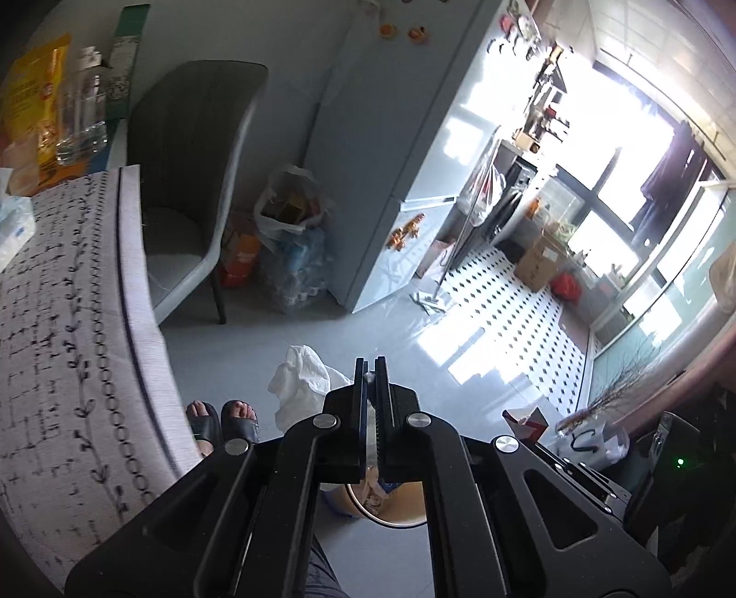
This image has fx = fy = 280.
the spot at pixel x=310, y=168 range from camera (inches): 43
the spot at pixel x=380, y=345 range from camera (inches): 48
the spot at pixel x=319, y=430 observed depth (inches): 3
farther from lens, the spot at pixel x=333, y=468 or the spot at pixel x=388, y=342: spot at pixel x=388, y=342
